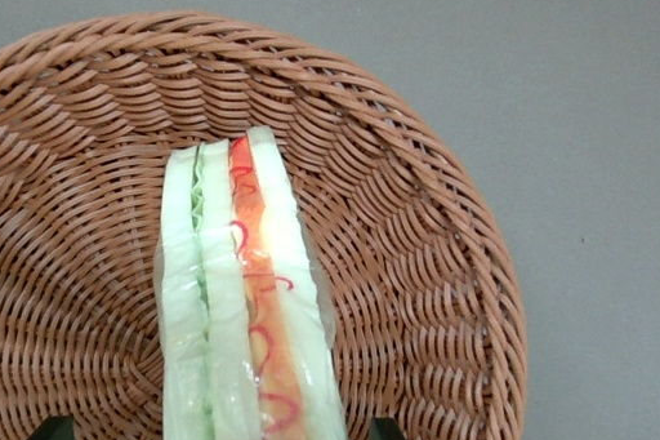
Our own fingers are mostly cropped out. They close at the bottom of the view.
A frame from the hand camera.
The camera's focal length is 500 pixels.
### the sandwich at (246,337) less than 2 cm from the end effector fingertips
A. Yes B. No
B.

